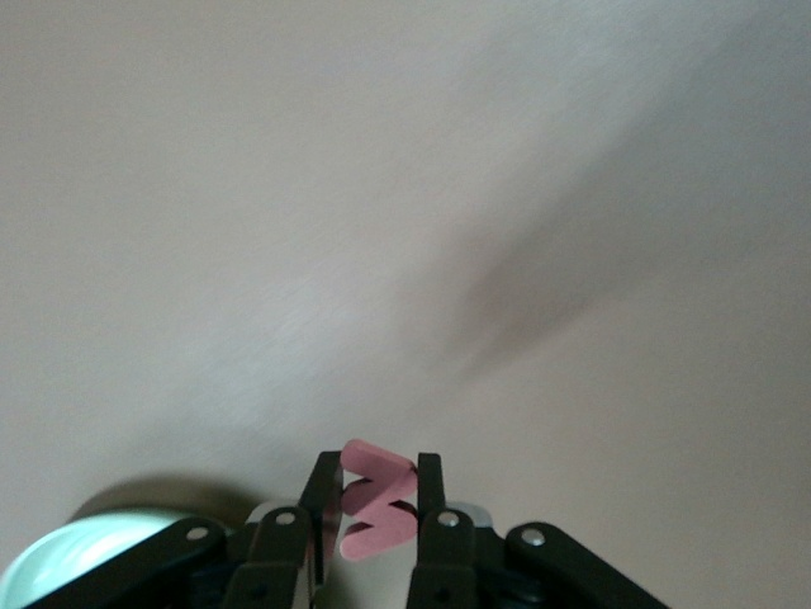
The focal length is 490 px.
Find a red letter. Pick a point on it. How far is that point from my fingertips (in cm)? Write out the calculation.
Where the fingertips would meet: at (378, 495), depth ≈ 16.4 cm
Red letter: at (374, 514), depth ≈ 14.3 cm
Forward = object depth - fingertip depth = 14.3 - 16.4 = -2.1 cm
Right of the fingertips ≈ 0.0 cm
Down from the fingertips ≈ -0.3 cm
Straight-line distance = √(forward² + right² + down²) = √((-2.1)² + 0.0² + (-0.3)²) = 2.1 cm
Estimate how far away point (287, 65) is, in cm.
21.7
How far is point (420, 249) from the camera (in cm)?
23.0
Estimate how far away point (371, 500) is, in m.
0.142
